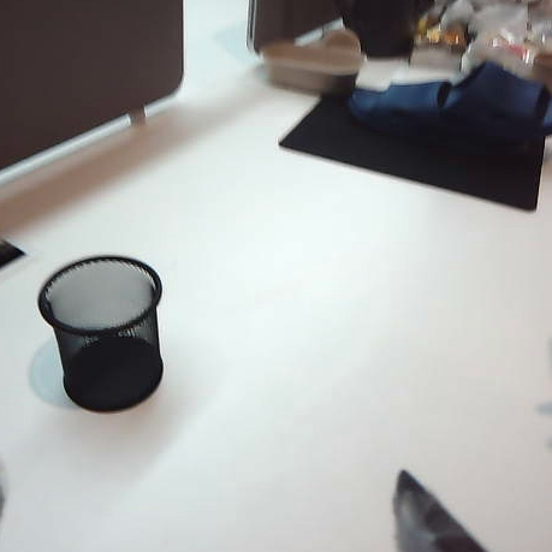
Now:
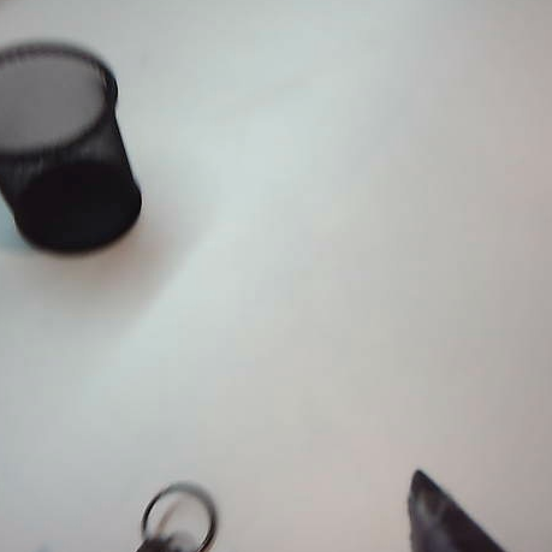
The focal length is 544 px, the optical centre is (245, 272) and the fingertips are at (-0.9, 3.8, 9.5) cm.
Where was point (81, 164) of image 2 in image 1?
[122, 338]
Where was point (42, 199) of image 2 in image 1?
[89, 363]
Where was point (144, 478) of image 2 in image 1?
out of view
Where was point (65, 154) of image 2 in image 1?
[116, 332]
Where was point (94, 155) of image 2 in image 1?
[135, 335]
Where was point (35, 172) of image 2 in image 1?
[88, 343]
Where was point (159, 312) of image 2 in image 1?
[171, 458]
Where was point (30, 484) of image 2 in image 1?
out of view
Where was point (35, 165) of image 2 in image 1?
[91, 338]
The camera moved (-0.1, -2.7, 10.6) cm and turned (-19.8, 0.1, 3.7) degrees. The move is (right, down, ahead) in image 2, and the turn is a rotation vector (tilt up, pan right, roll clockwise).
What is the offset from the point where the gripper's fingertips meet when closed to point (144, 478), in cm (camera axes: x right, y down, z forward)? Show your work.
Match in image 1: out of view, so can't triangulate
Depth ≈ 28.3 cm
Right of the camera = (x - centre x) × depth / focal length = (144 - 245) × 28.3 / 544 = -5.3 cm
Down from the camera = (y - centre y) × depth / focal length = (478 - 272) × 28.3 / 544 = 10.7 cm
From the fingertips = (right, down, depth) - fingertips = (-5.3, 10.7, 28.3) - (-0.9, 3.8, 9.5) = (-4.4, 6.9, 18.8) cm
If I closed now, would that point be between the fingertips? no
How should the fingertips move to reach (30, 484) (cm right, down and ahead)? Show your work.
Match in image 1: out of view, so can't triangulate
Depth ≈ 28.1 cm
Right of the camera = (x - centre x) × depth / focal length = (30 - 245) × 28.1 / 544 = -11.1 cm
Down from the camera = (y - centre y) × depth / focal length = (484 - 272) × 28.1 / 544 = 11.0 cm
From the fingertips = (right, down, depth) - fingertips = (-11.1, 11.0, 28.1) - (-0.9, 3.8, 9.5) = (-10.2, 7.2, 18.6) cm
If I closed now, would that point be between the fingertips? no
